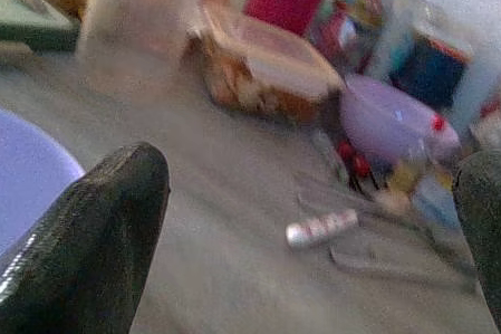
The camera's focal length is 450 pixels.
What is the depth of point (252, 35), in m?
0.45
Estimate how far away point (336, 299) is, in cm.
26.2
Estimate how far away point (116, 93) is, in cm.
36.7
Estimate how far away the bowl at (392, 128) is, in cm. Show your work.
Actual span ≈ 12.4 cm
Opposite edges: (340, 105), (450, 154)
Span in the image = √((450 − 340)² + (154 − 105)²) = 120 px
Distance = focal length × actual span / span in the image = 450 × 12.4 / 120 = 46.5 cm
